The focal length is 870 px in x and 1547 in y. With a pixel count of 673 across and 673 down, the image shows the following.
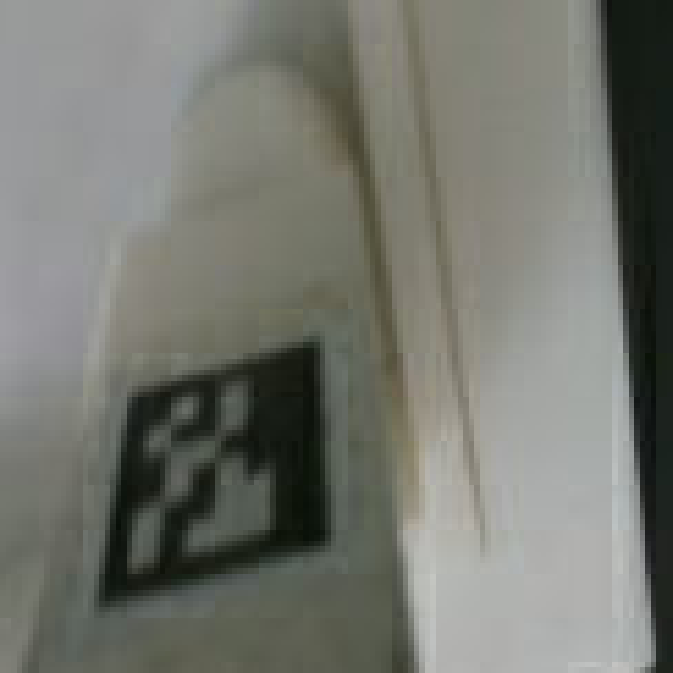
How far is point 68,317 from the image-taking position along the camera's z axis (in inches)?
5.65

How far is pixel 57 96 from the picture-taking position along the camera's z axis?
13.4 centimetres

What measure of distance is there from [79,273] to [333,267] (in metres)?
0.058

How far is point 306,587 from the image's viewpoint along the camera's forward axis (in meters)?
0.074

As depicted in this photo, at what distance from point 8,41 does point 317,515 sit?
79 millimetres

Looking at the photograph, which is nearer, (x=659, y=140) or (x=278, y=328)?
(x=278, y=328)

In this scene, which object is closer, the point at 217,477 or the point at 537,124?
the point at 217,477

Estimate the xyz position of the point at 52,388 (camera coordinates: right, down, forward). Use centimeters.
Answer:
(-4.9, 0.5, 14.7)

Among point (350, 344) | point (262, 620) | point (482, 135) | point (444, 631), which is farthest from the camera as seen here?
point (444, 631)

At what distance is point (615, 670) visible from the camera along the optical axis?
0.137m

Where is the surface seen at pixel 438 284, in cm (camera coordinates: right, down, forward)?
(1.4, -0.4, 11.9)

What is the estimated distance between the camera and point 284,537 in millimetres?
77

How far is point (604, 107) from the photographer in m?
0.115

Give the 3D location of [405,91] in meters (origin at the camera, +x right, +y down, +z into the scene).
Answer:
(0.009, -0.017, 0.111)

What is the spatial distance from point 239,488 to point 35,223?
0.072 meters

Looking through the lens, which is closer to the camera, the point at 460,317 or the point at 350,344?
the point at 350,344

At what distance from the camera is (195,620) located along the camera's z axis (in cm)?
7.3

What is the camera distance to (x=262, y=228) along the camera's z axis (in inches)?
4.35

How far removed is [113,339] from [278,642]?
0.136 feet

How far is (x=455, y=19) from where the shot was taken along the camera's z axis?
10.9 cm

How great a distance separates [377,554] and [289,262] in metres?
0.035

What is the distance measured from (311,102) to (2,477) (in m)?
0.067

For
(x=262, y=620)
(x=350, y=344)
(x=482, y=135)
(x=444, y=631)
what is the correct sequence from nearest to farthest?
1. (x=262, y=620)
2. (x=350, y=344)
3. (x=482, y=135)
4. (x=444, y=631)
